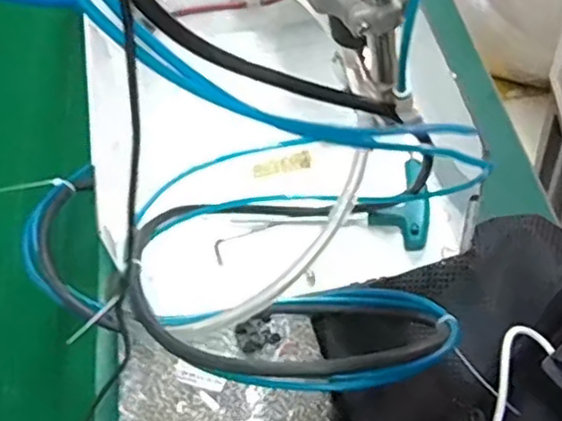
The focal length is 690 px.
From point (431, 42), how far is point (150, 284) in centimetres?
32.0

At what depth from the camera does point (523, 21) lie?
1.352m

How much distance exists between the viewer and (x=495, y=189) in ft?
1.795

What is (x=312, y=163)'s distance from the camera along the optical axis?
1.747 ft

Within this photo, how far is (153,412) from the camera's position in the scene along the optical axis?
0.403m

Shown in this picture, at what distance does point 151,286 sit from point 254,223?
83mm

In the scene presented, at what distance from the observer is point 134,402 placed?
415mm

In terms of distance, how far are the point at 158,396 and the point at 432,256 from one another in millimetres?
203

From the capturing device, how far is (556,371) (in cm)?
39.8

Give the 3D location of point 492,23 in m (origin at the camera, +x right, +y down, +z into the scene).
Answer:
(0.442, -0.388, 1.417)

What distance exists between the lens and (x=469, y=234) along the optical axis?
44.3 centimetres

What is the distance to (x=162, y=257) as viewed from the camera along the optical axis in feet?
1.616

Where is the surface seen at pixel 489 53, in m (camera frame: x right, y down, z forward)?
(0.453, -0.340, 1.474)

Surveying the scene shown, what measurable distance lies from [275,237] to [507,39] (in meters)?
1.108

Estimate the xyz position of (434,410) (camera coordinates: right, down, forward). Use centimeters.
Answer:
(9.2, 12.0, 40.4)

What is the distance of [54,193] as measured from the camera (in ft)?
1.609
